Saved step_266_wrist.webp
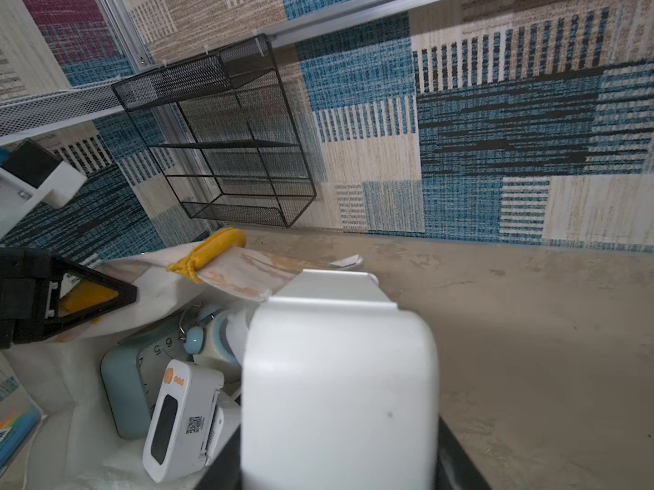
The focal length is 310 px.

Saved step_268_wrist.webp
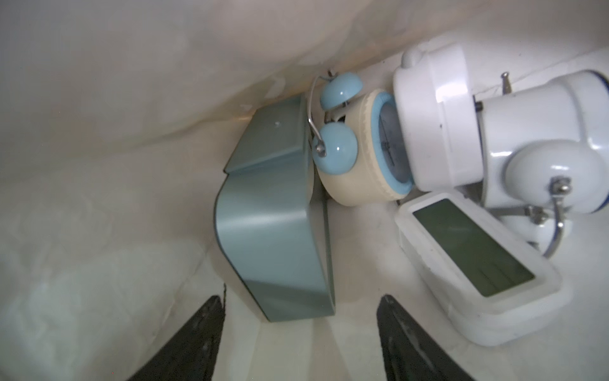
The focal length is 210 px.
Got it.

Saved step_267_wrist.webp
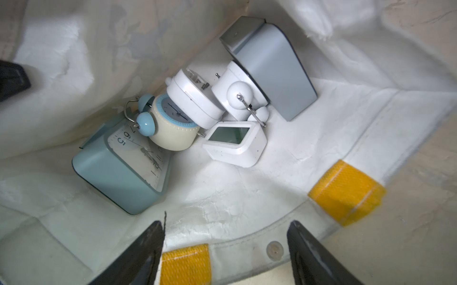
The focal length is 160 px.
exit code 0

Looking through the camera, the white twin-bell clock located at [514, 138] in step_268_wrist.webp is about 5.0 inches away.
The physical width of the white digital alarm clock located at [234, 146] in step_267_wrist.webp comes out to 2.2 inches.
